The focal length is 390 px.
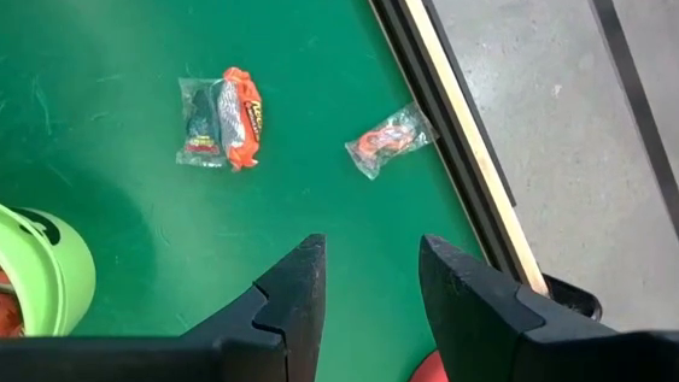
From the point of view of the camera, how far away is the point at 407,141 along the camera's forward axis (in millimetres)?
339

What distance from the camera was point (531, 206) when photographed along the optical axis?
127.0 centimetres

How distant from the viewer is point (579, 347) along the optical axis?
0.152 ft

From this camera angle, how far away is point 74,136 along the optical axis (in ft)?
0.997

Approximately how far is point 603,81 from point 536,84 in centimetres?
26.7

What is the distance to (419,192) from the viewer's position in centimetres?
35.2

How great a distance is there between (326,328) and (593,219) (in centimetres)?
132.1

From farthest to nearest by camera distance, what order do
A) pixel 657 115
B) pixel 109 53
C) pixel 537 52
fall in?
1. pixel 657 115
2. pixel 537 52
3. pixel 109 53

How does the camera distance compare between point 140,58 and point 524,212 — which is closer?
point 140,58

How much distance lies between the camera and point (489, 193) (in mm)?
351

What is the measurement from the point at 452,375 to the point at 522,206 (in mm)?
1310

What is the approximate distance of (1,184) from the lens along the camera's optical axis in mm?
297

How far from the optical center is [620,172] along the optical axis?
4.398 feet

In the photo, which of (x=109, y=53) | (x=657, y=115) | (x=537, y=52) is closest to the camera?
(x=109, y=53)

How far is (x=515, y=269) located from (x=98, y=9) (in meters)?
0.414

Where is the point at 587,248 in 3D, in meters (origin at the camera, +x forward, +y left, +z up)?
(1.322, -0.852, -0.199)

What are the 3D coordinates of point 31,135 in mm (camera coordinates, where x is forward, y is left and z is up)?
(299, 234, 42)

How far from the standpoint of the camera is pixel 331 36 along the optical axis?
0.334m

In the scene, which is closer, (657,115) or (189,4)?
(189,4)

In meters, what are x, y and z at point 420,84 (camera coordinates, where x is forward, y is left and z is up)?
(0.336, -0.069, 0.091)

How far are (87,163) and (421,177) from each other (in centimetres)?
27.4

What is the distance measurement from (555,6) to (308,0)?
127.5 centimetres

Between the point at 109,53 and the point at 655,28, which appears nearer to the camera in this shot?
the point at 109,53
